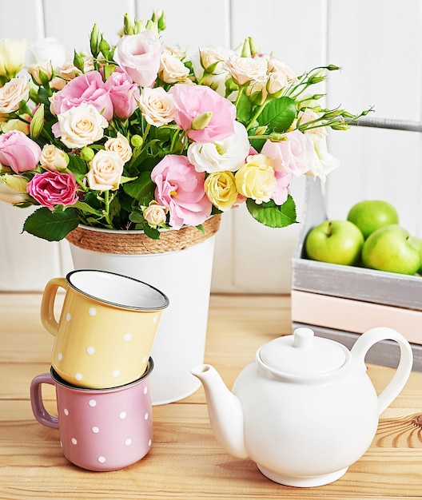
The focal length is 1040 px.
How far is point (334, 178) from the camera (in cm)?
130.3
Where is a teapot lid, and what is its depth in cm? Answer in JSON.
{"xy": [302, 355], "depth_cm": 87.7}
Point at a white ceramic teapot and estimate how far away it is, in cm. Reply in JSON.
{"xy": [304, 406], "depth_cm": 85.9}
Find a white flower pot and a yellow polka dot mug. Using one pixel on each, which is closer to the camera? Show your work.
White flower pot: pixel (181, 308), depth ≈ 101.5 cm
Yellow polka dot mug: pixel (101, 327), depth ≈ 87.7 cm
Comparison: 87.7 < 101.5
Closer to the camera: yellow polka dot mug
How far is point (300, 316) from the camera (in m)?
1.139
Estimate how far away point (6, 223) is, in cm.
133.2
